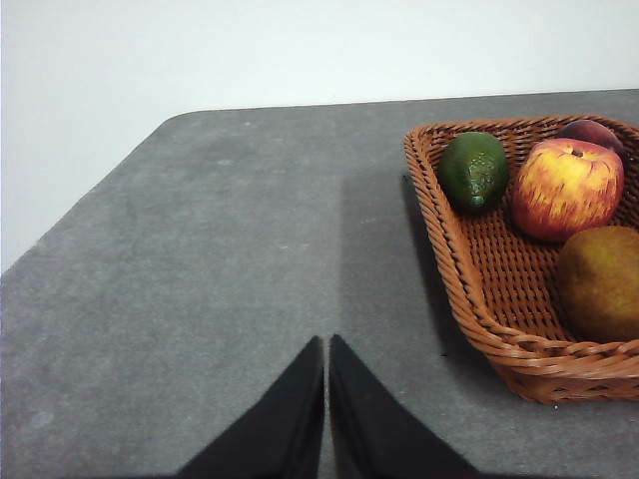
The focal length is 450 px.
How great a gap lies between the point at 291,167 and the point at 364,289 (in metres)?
0.235

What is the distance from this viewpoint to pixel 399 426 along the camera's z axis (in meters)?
0.078

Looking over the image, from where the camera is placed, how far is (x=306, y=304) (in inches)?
12.40

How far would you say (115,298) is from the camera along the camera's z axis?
1.088ft

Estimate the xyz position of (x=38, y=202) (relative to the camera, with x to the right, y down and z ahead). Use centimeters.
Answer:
(-50.7, -6.7, 80.0)

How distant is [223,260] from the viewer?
365 millimetres

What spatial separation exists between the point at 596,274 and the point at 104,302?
318 mm

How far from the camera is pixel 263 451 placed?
72mm

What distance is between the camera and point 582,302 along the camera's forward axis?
0.811ft

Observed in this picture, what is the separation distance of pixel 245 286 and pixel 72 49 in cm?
55.8

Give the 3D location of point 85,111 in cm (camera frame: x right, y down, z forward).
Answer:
(-38.1, -20.3, 71.8)

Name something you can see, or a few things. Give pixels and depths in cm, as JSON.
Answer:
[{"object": "golden oval fruit", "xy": [602, 281], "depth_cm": 24.0}, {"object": "green avocado", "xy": [473, 170], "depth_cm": 35.4}, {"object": "wicker basket", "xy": [469, 298], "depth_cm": 21.9}, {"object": "dark purple plum", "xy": [590, 132], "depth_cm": 35.8}, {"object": "red-and-yellow apple", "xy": [567, 188], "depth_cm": 30.1}]

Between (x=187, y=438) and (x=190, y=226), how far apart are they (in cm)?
22.2

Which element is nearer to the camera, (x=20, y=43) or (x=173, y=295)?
(x=173, y=295)

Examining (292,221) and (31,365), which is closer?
(31,365)

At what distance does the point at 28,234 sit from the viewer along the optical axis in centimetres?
83.2

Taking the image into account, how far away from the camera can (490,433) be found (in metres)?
0.226

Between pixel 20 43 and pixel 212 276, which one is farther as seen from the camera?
pixel 20 43
